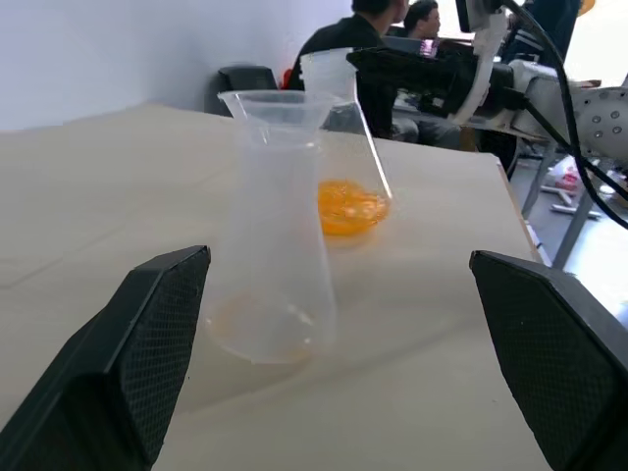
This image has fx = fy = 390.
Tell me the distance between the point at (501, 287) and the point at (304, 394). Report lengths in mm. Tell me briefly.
Estimated: 147 mm.
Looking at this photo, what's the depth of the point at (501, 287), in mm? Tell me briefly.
Depth: 85 mm.
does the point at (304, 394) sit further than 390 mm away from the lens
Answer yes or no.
no
